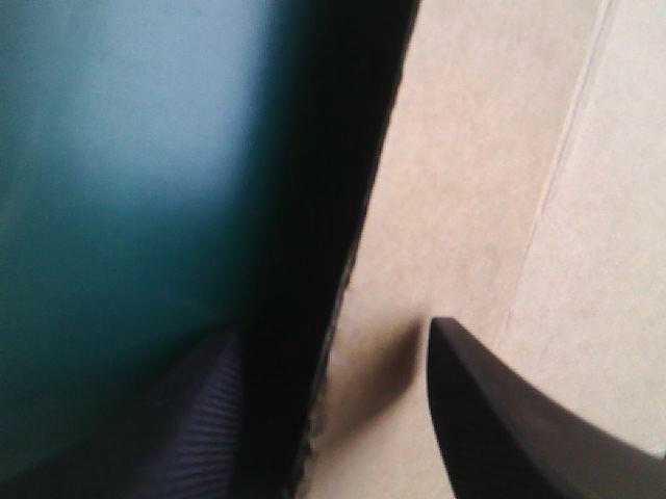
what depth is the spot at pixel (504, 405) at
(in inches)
3.2 inches
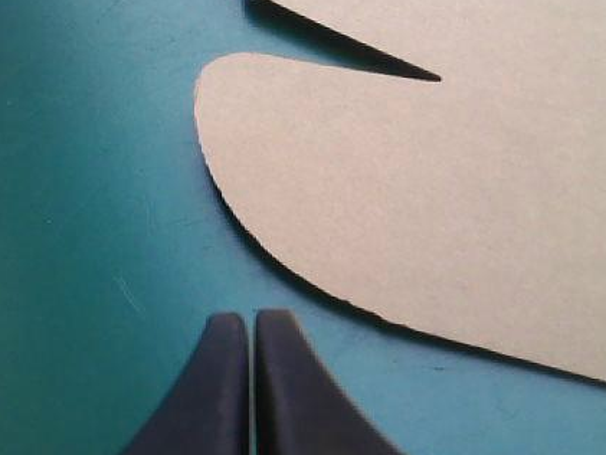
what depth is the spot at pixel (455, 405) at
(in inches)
9.5 inches
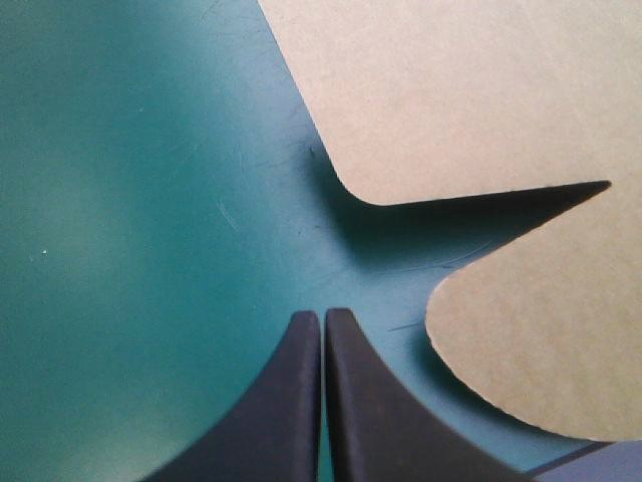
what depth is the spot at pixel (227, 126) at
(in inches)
10.7 inches
